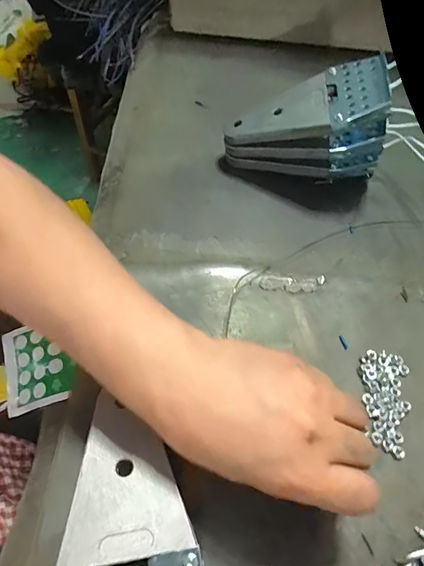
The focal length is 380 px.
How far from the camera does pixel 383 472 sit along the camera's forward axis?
0.790 feet

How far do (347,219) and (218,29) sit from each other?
15.53 inches

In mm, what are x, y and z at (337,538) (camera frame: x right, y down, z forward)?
(72, 146, 220)

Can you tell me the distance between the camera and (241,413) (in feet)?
0.58

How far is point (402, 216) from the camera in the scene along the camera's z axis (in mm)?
373

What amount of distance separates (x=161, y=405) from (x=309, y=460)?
0.233ft

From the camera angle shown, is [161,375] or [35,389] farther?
[35,389]

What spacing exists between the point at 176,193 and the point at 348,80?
17.9 cm

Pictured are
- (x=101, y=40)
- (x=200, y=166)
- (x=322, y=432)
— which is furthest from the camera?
(x=101, y=40)

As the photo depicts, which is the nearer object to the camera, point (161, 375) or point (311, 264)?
point (161, 375)

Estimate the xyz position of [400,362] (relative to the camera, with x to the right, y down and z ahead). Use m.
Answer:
(0.137, 0.058, 0.281)

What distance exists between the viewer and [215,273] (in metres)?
0.30

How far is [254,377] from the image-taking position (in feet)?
0.61

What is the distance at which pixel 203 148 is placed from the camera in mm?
397

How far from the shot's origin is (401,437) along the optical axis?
9.94 inches

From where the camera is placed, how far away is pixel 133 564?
0.19 metres

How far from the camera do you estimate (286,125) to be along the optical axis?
1.102 ft

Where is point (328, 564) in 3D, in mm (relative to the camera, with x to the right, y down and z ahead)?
(64, 155, 213)

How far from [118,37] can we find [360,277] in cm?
48.3

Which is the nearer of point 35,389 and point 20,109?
point 35,389

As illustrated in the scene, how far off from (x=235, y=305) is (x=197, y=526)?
144 mm

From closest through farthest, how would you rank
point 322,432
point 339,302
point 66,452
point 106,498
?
point 322,432 → point 106,498 → point 66,452 → point 339,302

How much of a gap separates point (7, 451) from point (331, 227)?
1.140ft
